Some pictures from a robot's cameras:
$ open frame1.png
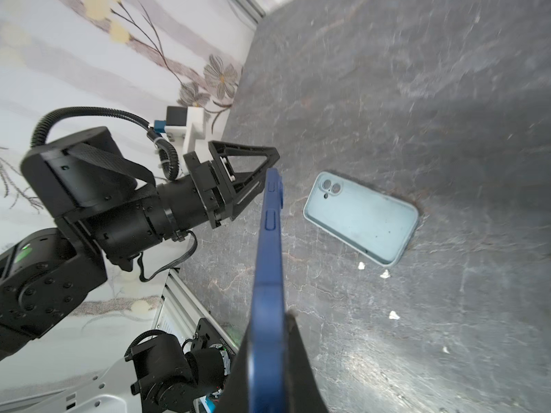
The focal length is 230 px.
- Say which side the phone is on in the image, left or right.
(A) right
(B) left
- A
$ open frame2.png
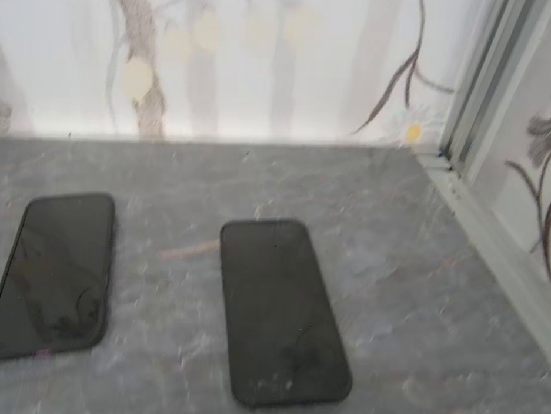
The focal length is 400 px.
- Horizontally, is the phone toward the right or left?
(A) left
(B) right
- A
